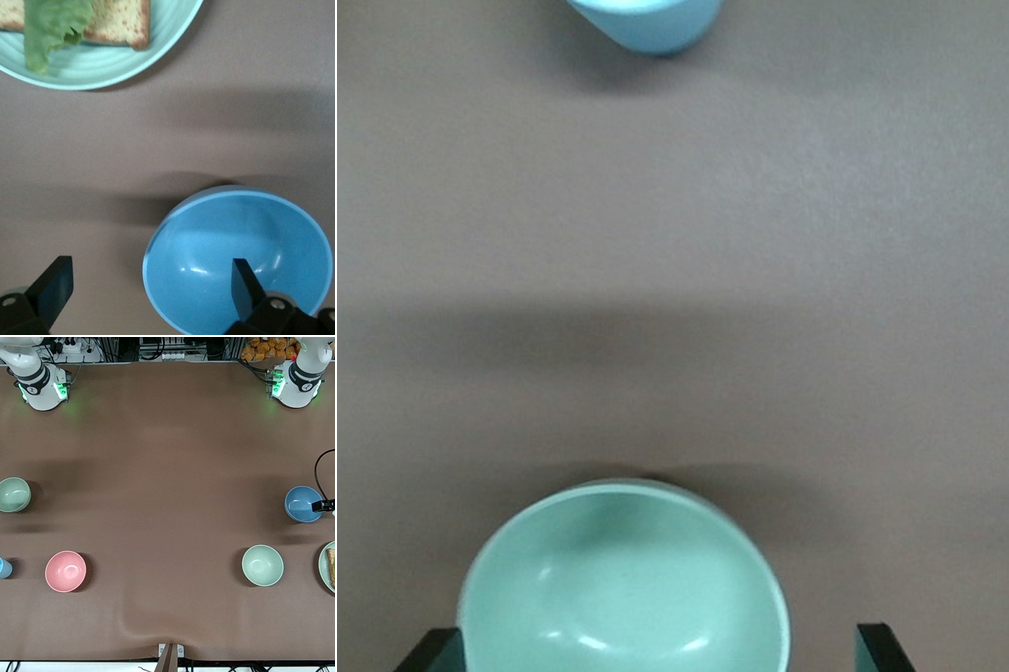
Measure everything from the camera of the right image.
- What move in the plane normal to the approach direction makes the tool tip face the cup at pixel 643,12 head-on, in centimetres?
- Aiming the tool tip at the cup at pixel 643,12 without moving forward requires 0.8 cm to the left and 17.2 cm up.
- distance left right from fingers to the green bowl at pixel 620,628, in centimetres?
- The left-right offset of the green bowl at pixel 620,628 with respect to the end effector is 2.9 cm to the left.
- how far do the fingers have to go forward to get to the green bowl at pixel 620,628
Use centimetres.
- Moving straight along its axis, the tool tip reaches the level of the green bowl at pixel 620,628 after 14.6 cm.
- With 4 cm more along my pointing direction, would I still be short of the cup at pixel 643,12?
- yes
